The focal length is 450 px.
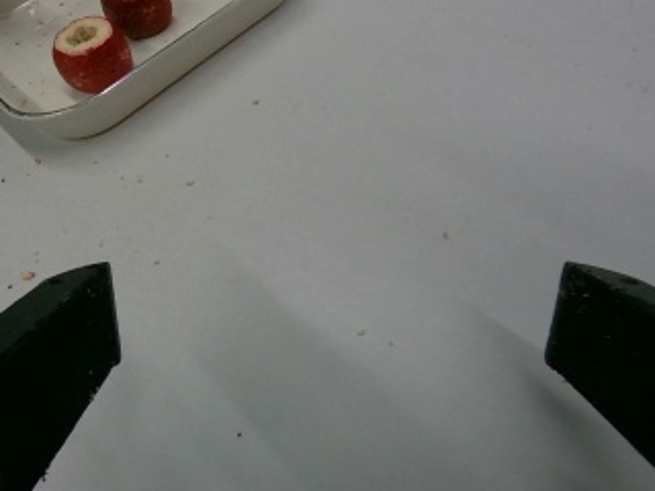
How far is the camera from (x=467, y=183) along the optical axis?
142mm

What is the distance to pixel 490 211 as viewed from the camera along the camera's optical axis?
0.135 m

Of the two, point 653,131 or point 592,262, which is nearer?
point 592,262

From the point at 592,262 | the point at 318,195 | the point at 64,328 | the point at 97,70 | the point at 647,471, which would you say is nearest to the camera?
the point at 64,328

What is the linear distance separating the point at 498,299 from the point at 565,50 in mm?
109

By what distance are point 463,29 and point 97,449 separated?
19.4 cm

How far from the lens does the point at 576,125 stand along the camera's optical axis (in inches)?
5.92

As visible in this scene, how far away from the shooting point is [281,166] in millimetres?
153

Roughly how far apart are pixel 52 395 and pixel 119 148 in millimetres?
126

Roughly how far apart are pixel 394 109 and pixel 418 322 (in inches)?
3.24

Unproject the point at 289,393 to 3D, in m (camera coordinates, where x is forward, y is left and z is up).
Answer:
(0.111, 0.010, -0.037)

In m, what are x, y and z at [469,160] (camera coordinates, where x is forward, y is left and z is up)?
(0.147, -0.045, 0.027)

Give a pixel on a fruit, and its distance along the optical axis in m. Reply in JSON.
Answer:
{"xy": [93, 52], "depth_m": 0.167}

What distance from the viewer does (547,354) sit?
0.331 ft

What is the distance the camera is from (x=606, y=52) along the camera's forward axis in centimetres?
16.8

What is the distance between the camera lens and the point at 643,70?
0.161 m

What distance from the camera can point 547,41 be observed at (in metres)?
0.174

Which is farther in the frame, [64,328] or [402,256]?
[402,256]
